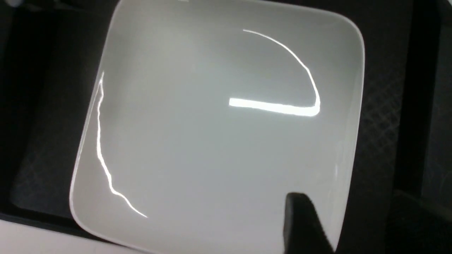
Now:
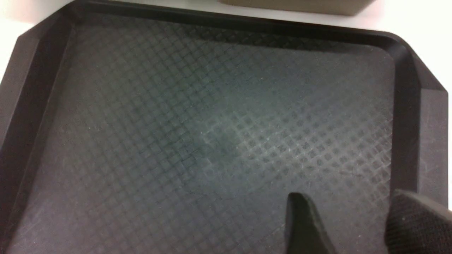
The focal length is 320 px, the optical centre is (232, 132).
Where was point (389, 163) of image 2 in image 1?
[399, 108]
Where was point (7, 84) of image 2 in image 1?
out of view
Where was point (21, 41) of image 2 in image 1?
out of view
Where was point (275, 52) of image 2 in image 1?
out of view
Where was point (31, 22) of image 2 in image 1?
out of view
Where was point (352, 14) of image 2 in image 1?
out of view
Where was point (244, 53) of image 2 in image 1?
out of view
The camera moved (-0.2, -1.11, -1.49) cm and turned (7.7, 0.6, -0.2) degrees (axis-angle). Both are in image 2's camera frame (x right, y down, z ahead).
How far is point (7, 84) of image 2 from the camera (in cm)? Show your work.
In image 1: out of view, so can't triangulate
Estimated depth: about 32.1 cm
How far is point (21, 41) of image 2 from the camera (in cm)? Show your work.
In image 1: out of view, so can't triangulate
Estimated depth: about 33.4 cm
